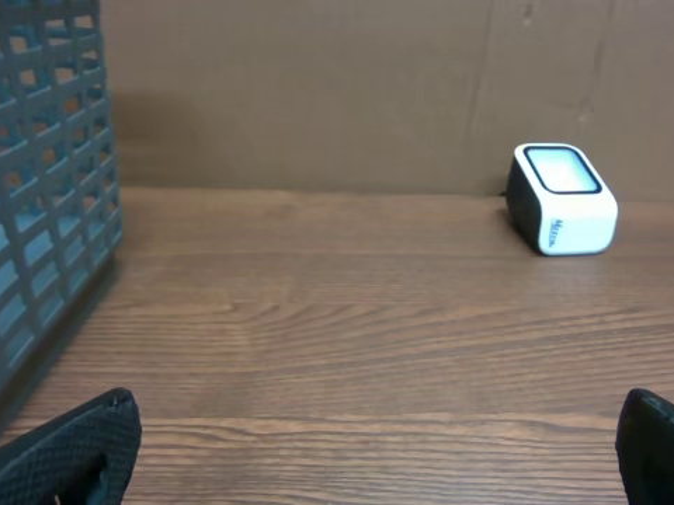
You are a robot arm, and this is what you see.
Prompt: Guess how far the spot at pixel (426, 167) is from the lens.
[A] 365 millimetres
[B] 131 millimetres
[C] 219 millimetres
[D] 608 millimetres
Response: D

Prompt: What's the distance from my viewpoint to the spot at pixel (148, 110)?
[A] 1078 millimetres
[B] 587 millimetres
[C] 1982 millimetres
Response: B

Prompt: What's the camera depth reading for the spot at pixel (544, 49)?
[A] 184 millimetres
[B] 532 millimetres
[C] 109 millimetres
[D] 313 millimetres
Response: B

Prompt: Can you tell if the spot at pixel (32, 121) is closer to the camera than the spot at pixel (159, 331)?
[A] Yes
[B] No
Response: A

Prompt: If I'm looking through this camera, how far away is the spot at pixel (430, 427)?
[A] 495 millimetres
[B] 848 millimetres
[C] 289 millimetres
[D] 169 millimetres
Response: C

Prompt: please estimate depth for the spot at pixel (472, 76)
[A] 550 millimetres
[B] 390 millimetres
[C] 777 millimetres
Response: A

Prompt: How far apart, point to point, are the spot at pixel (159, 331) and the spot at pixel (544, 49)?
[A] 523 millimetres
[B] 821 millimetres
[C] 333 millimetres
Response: A

